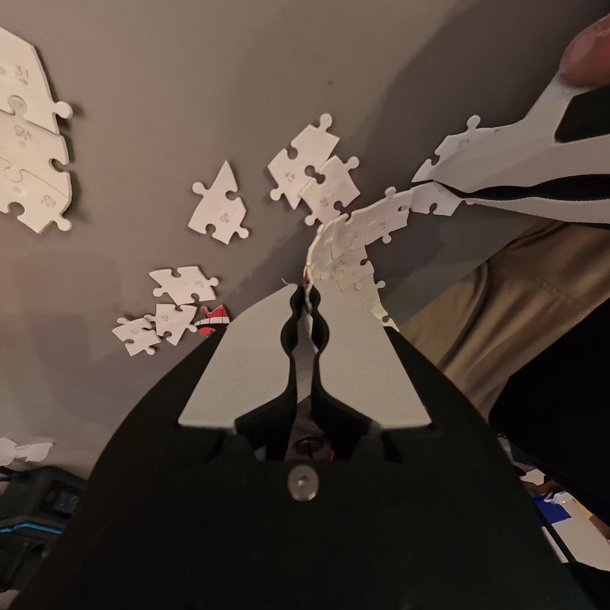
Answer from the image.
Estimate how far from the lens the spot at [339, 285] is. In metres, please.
That's 0.179 m.
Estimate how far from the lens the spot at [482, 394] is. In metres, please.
That's 0.319 m.
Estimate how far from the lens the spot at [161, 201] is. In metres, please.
That's 0.134 m.
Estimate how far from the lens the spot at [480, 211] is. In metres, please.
That's 0.170 m.
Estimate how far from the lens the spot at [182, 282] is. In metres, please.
That's 0.163 m.
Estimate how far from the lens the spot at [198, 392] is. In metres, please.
That's 0.071 m.
